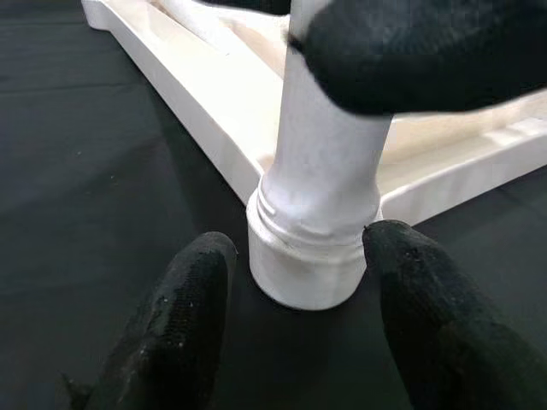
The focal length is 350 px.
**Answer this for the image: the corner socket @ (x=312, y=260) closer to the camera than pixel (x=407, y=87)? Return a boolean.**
False

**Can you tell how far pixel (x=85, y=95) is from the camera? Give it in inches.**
11.7 inches or so.

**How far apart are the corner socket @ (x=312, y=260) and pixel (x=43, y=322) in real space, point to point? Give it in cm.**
That's roughly 11.6 centimetres.

